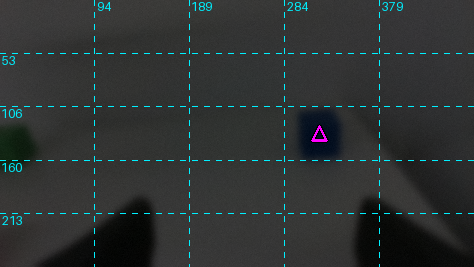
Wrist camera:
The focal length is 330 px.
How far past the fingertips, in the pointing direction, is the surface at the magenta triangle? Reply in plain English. Measured along the approach axis, the fingertips are short of the surface at the magenta triangle by 32 centimeters.
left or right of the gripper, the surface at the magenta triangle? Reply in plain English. With respect to the fingers, the surface at the magenta triangle is located on the right.
